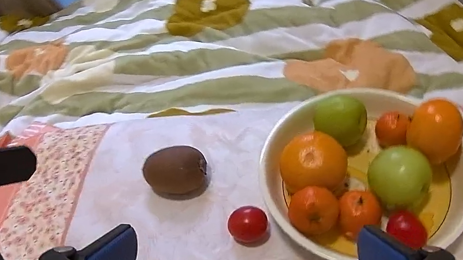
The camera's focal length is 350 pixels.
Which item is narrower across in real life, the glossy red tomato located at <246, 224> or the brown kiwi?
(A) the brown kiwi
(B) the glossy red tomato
(B)
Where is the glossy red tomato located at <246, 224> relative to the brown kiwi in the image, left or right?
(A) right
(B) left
(A)
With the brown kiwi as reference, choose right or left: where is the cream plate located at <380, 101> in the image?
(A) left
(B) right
(B)
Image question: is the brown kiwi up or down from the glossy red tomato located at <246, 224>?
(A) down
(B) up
(B)
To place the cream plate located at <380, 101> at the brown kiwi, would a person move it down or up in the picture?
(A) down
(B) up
(A)
